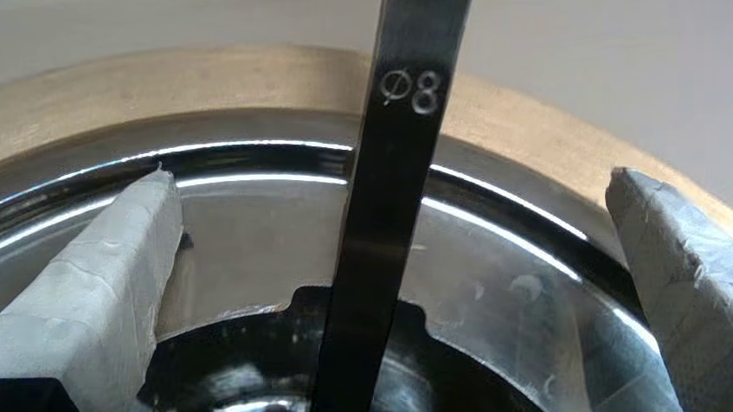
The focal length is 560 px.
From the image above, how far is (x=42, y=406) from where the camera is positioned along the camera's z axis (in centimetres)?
8.0

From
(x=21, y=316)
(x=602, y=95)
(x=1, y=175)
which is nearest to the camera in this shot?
(x=21, y=316)

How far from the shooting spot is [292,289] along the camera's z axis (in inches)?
5.28

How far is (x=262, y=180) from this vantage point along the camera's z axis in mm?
155

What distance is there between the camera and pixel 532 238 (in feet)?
0.491

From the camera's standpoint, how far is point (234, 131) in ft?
0.508

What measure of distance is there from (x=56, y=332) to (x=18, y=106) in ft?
0.291

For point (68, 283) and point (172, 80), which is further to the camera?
point (172, 80)

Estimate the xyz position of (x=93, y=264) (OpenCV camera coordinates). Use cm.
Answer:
(-5.3, 1.1, 10.8)

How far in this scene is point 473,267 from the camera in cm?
14.4

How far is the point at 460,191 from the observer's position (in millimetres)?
154

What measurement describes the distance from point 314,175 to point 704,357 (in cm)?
10.0

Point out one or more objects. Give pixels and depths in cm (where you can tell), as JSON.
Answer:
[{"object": "hook-ended ladle handle", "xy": [415, 75]}, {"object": "stainless lid", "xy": [528, 317], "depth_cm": 13.8}]

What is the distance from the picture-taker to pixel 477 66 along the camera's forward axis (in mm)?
198

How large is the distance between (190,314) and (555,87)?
0.141 meters

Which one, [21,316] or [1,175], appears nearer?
[21,316]

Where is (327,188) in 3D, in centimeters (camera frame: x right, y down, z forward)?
(-1.1, -0.5, 15.6)
